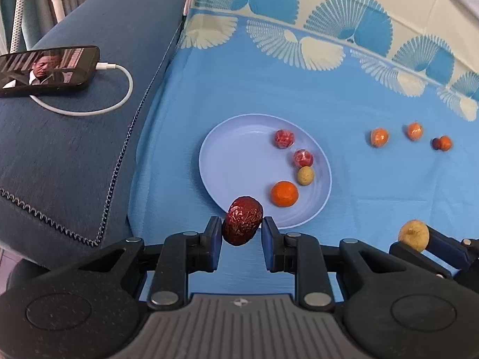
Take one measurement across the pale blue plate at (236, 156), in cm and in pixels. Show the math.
Actual size ≈ 20.1 cm
Edge pixels: (201, 148), (331, 189)
Size in the image = √((331 - 201)² + (189 - 148)²) = 136 px
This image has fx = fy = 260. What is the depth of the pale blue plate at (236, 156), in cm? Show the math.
Depth = focal length × actual size / size in the image = 260 × 20.1 / 136 = 38.4 cm
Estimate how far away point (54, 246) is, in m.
0.18
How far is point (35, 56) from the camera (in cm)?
22.1
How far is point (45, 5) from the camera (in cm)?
51.2
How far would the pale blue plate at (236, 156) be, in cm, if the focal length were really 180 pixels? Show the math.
Depth = focal length × actual size / size in the image = 180 × 20.1 / 136 = 26.6 cm
